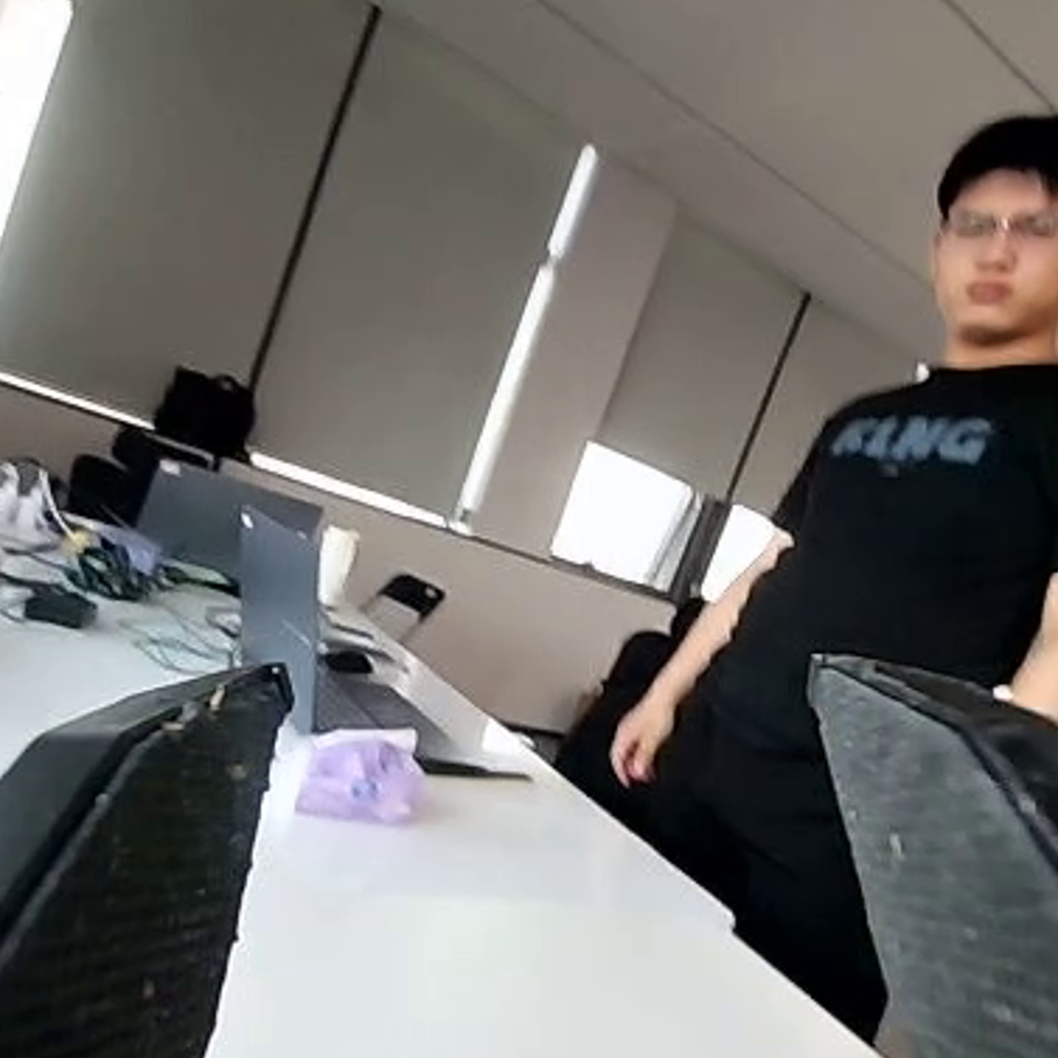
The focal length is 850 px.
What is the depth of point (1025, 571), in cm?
89.6
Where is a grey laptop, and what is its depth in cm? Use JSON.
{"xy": [282, 615], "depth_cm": 102.7}
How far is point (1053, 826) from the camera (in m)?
0.06
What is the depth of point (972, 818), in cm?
6.8
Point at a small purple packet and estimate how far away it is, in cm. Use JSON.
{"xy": [363, 775], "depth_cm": 80.2}
